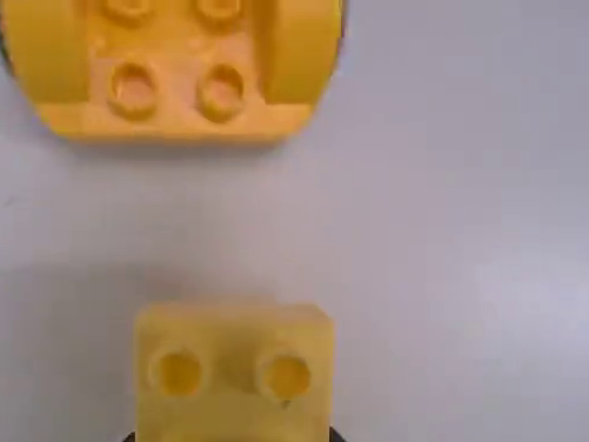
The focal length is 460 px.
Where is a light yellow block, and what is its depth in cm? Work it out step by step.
Location: (234, 379)
Opposite edges: (138, 420), (329, 424)
Span in the image = sqrt((329 - 138)^2 + (424 - 420)^2) = 191 px
Real span: about 3.1 cm
Distance from the camera = focal length * real span / span in the image = 460 * 3.1 / 191 = 7.5 cm
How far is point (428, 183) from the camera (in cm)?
11.5
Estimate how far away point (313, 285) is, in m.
0.114
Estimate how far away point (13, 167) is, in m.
0.101
